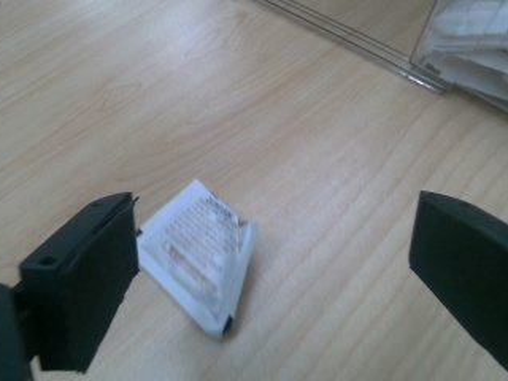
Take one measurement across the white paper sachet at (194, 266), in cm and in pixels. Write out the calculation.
Real size ≈ 4.7 cm
Edges: (169, 292), (241, 221)
Size in pixels = sqrt((241 - 169)^2 + (292 - 221)^2) = 101 px
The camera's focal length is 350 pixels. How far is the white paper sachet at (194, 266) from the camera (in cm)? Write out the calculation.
Distance from the camera = focal length * real size / size in pixels = 350 * 4.7 / 101 = 16.3 cm
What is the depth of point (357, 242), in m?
0.163
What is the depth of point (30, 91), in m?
0.229
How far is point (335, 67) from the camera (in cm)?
22.3
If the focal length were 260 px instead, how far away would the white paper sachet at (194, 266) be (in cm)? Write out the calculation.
Distance from the camera = focal length * real size / size in pixels = 260 * 4.7 / 101 = 12.1 cm
